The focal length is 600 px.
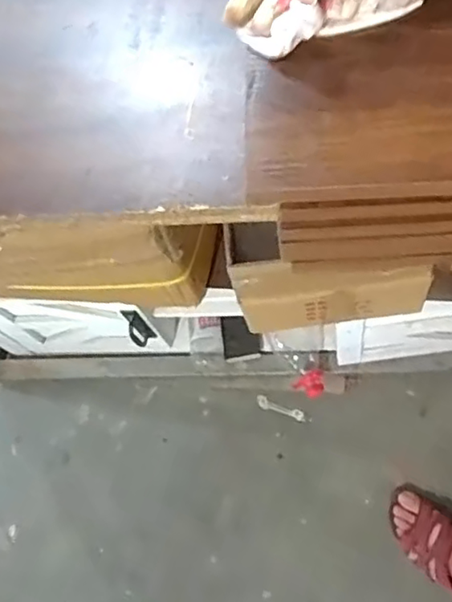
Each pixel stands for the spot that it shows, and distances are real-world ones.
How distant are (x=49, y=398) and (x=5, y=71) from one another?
862mm

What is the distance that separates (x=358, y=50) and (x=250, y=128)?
86mm

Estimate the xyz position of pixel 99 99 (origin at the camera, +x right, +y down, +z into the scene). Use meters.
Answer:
(-0.113, -0.179, 0.513)

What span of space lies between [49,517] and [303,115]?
1.081 m

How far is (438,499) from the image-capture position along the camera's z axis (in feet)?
3.783

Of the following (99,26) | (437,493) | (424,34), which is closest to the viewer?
(424,34)

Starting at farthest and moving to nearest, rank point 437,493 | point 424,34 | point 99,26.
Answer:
point 437,493 > point 99,26 > point 424,34

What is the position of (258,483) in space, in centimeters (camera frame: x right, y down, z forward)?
(6.3, 31.7, 120.4)

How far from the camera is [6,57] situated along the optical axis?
540mm

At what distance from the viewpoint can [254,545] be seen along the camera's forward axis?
1.179m

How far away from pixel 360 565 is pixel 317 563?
0.238 feet

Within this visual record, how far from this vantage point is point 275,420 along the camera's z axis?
4.014 ft

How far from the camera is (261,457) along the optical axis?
47.73 inches

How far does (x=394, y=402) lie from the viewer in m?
1.197

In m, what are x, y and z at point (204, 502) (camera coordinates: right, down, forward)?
(-0.037, 0.348, 1.203)

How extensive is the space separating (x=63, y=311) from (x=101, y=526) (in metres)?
0.411

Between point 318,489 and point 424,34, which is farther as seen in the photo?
point 318,489

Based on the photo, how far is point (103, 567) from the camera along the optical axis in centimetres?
118.9

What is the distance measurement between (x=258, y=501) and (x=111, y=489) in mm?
275

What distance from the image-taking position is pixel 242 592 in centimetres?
116.1

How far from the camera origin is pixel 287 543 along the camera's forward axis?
1174mm
